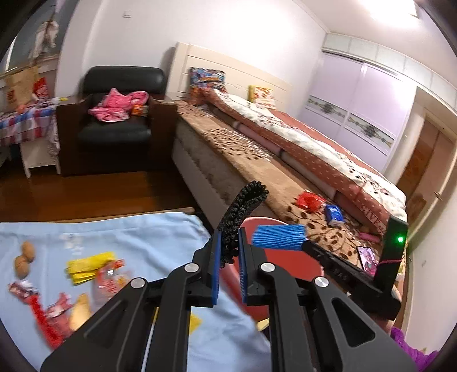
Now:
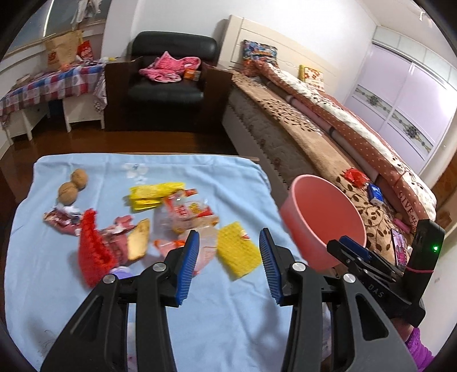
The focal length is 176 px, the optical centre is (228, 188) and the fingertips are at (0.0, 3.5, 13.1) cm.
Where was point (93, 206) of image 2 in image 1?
[42, 279]
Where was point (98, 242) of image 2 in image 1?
[45, 323]
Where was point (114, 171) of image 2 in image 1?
[55, 242]
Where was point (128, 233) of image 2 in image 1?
[67, 312]
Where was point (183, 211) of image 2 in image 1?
[112, 286]
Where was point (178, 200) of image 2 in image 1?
[109, 273]
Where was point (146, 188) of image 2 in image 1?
[80, 262]
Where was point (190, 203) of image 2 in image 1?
[118, 277]
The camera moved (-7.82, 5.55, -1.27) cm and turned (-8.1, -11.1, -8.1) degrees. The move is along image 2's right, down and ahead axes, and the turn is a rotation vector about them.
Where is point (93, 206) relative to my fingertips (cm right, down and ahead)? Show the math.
Match in image 1: (42, 279)
Lens distortion: too large to triangulate
Depth by eye ~ 22.2 cm
Right of the camera ~ -21.8 cm
Down from the camera ~ 2.8 cm
Offset = (right, down, depth) - fingertips = (-21.8, 2.8, 22.2) - (0.0, 3.5, 13.1) = (-21.8, -0.7, 9.1) cm
Between the fingers? no
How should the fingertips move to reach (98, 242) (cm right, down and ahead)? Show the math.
Match in image 1: (45, 323)
Lens distortion: too large to triangulate
Depth by eye ~ 12.5 cm
Right of the camera ~ -12.1 cm
Down from the camera ~ 5.0 cm
Offset = (right, down, depth) - fingertips = (-12.1, 5.0, 12.5) - (0.0, 3.5, 13.1) = (-12.1, 1.5, -0.6) cm
Between the fingers? no
